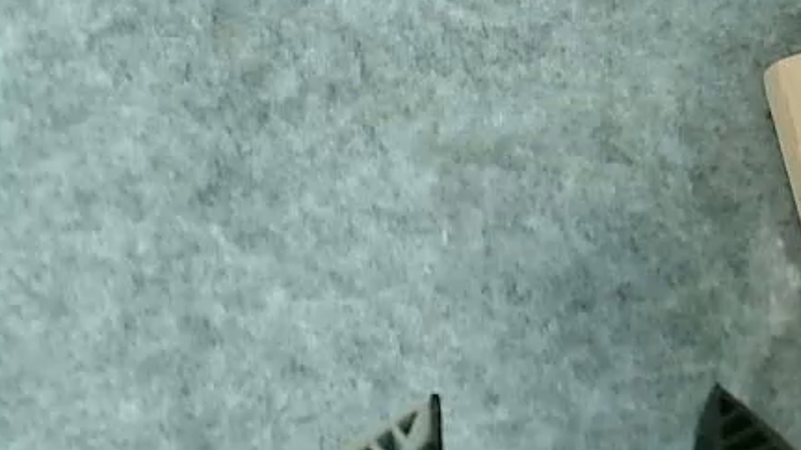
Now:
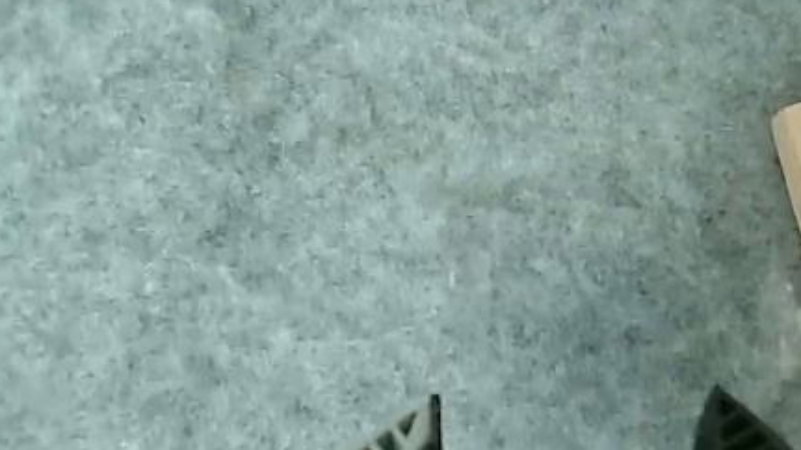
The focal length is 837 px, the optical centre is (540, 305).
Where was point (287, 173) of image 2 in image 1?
[276, 131]
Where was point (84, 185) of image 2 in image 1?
[73, 144]
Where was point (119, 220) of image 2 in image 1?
[110, 179]
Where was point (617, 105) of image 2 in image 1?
[609, 59]
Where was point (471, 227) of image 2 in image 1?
[463, 185]
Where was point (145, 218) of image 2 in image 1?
[136, 177]
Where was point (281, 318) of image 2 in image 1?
[275, 278]
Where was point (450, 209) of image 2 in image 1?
[442, 166]
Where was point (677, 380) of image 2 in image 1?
[669, 336]
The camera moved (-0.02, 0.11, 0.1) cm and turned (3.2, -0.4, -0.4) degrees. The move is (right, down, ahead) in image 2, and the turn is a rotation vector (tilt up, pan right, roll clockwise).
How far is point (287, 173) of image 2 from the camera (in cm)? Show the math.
Same point in image 1: (276, 131)
Lens distortion: small
Without the rotation = (276, 131) rotated by (-3.2, 0.4, 0.4) degrees = (286, 178)
Disparity in y = 178 − 173 = 5 px, too small to triangulate
Estimated depth ≈ 18.9 cm
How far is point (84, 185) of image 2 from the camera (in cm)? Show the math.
Same point in image 1: (73, 144)
Lens distortion: small
Without the rotation = (73, 144) rotated by (-3.2, 0.4, 0.4) degrees = (86, 189)
Disparity in y = 189 − 185 = 4 px, too small to triangulate
Estimated depth ≈ 19.0 cm
